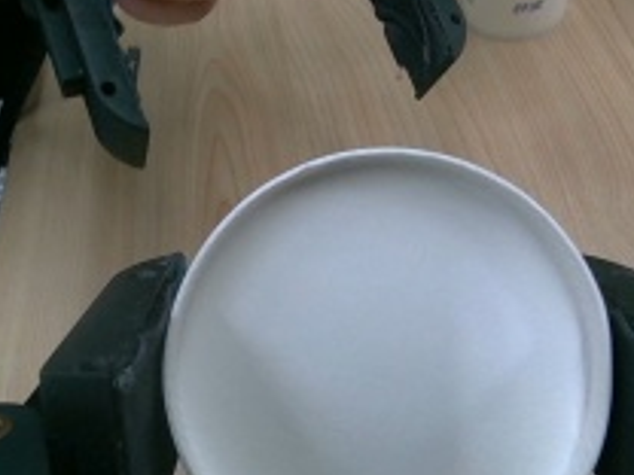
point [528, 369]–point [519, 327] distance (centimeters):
0.5
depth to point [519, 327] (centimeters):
8.1
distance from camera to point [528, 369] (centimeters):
8.0
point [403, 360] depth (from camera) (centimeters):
8.1
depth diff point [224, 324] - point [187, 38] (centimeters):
-33.9
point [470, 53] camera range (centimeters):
35.4
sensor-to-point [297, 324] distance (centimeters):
8.2
